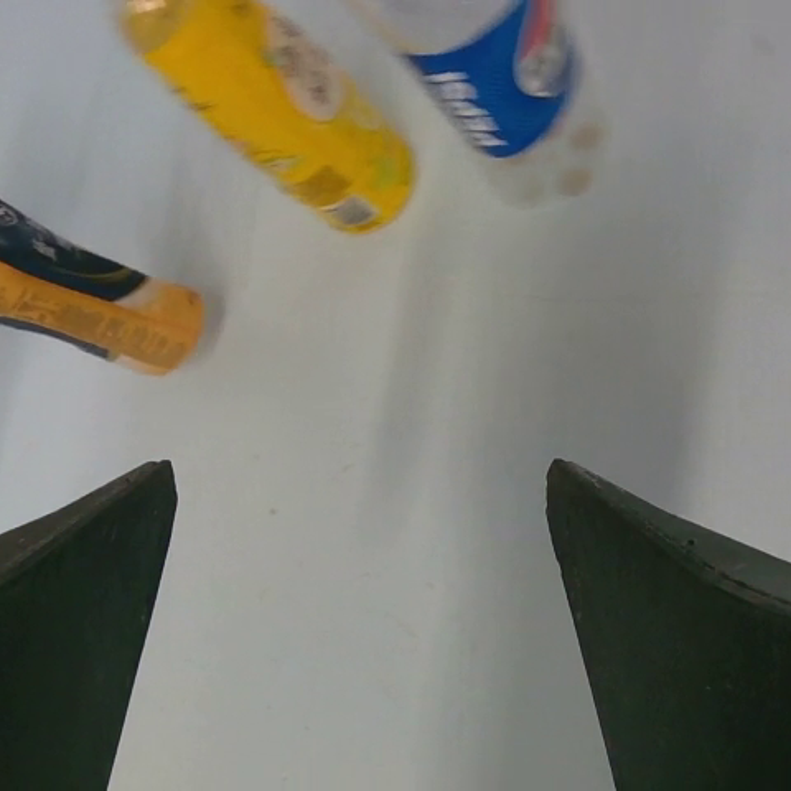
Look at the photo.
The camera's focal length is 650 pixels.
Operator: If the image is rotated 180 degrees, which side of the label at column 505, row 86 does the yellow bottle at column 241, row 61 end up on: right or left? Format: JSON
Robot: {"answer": "right"}
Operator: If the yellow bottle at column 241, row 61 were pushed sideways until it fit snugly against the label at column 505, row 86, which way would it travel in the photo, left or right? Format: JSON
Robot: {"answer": "right"}
